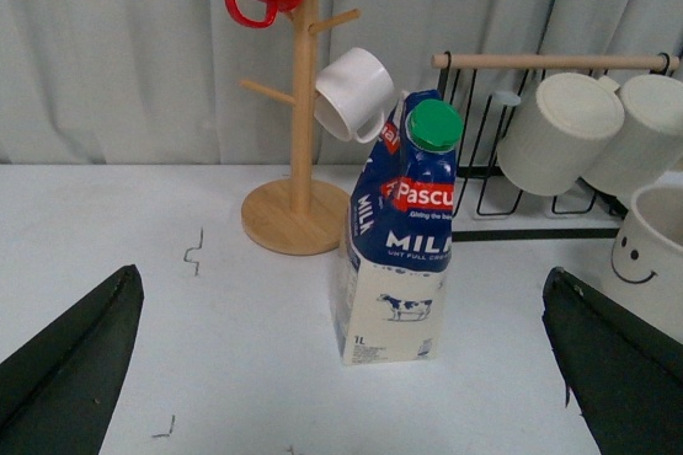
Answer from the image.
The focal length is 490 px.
Moving the small white mug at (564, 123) over to the cup requires a horizontal shift in the frame to the left.
Vertical direction in the photo, the cup to the wooden mug tree: down.
The wooden mug tree, as compared with the small white mug, is found further to the left in the image.
the on-screen vertical direction for getting the wooden mug tree to the small white mug is up
